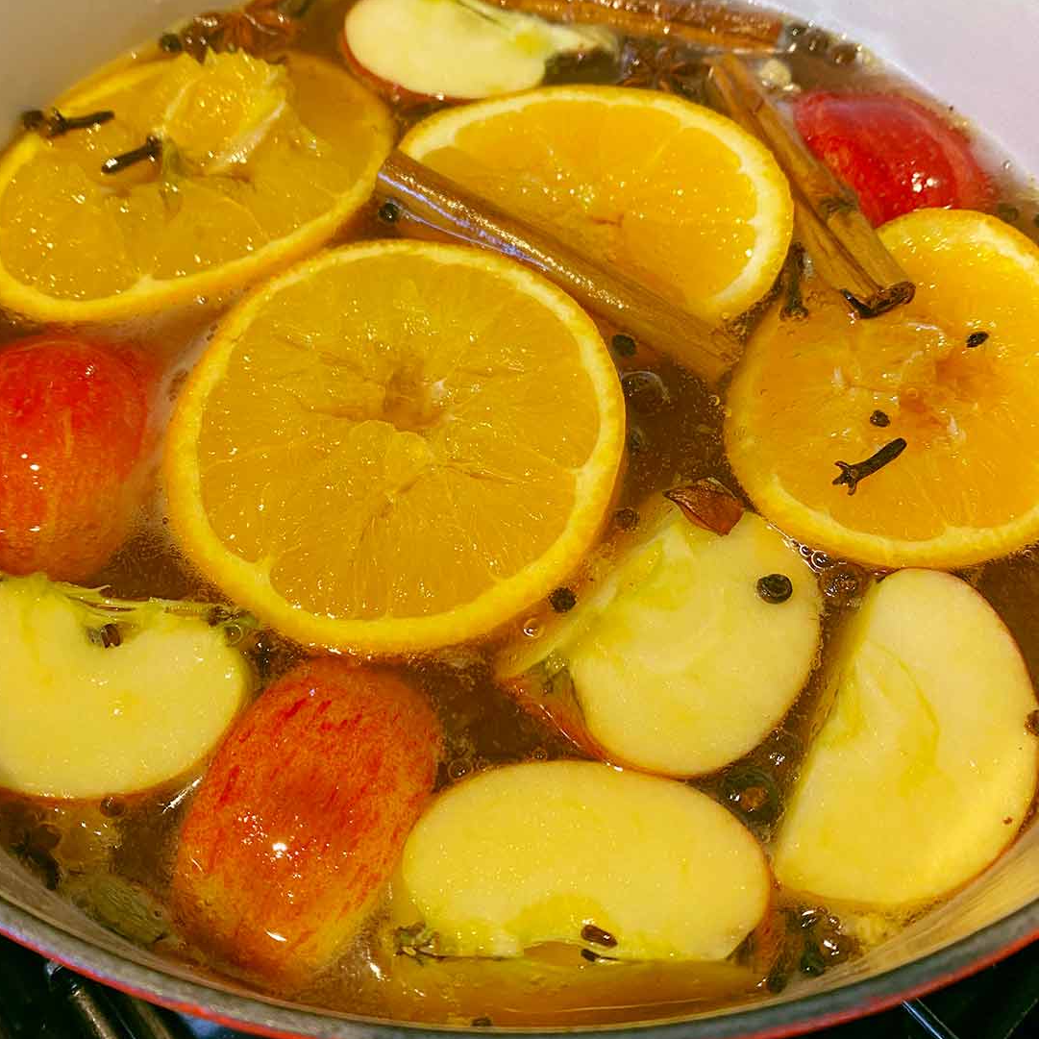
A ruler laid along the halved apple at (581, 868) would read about 5.6 cm.
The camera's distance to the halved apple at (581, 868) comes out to 26.5 cm.
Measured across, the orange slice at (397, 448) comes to 8.1 cm.
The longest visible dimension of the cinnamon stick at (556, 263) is 7.6 cm.
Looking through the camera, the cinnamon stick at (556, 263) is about 33.2 cm away.
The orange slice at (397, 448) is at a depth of 30.3 cm.
